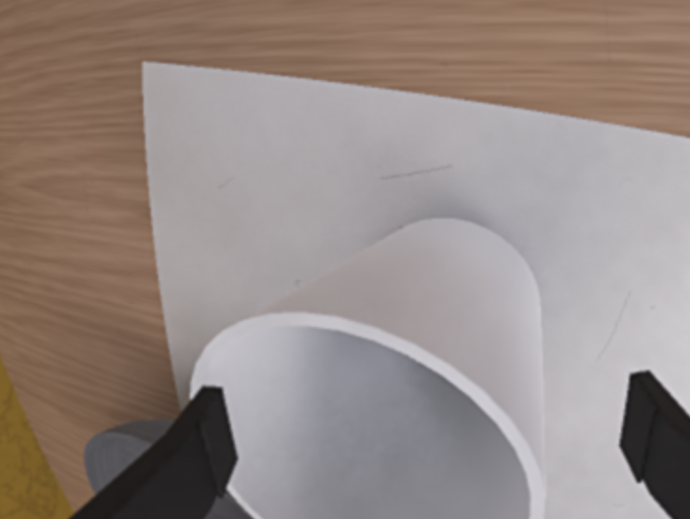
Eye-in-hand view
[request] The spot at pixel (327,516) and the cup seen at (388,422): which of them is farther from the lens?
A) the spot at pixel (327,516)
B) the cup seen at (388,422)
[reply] B) the cup seen at (388,422)
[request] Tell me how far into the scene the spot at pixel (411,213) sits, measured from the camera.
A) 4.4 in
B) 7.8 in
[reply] B) 7.8 in
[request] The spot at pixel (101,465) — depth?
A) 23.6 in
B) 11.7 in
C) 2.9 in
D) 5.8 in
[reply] B) 11.7 in
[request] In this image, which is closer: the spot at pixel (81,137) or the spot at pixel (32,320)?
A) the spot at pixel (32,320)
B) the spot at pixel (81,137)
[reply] B) the spot at pixel (81,137)
